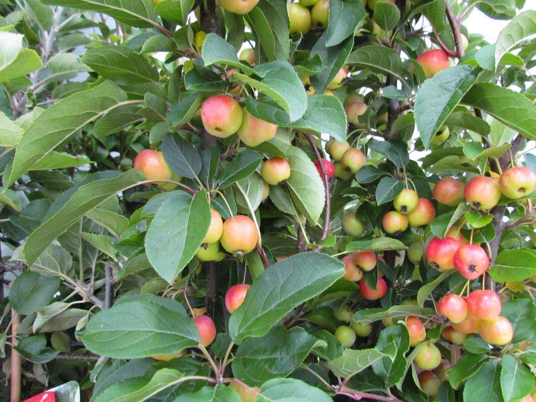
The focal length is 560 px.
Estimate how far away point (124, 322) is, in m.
0.364
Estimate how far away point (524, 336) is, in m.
0.417
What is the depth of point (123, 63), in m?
0.409
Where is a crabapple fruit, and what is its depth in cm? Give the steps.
Pixel: (221, 115)
Edges: (210, 97), (232, 134)
Apparent span = sqrt((232 - 210)**2 + (134 - 97)**2) = 43 px
Physical span ~ 3.0 cm
Depth = focal length * physical span / apparent span = 560 * 3.0 / 43 = 39.1 cm
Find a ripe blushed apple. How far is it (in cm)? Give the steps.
Pixel: (156, 169)
Edges: (138, 153), (176, 187)
Apparent span = sqrt((176 - 138)**2 + (187 - 153)**2) = 51 px
Physical span ~ 3.8 cm
Depth = focal length * physical span / apparent span = 560 * 3.8 / 51 = 41.7 cm
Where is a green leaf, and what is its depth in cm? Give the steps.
Pixel: (62, 124)
Edges: (4, 183), (114, 85)
Apparent span = sqrt((114 - 4)**2 + (183 - 85)**2) = 147 px
Physical span ~ 10.0 cm
Depth = focal length * physical span / apparent span = 560 * 10.0 / 147 = 38.1 cm
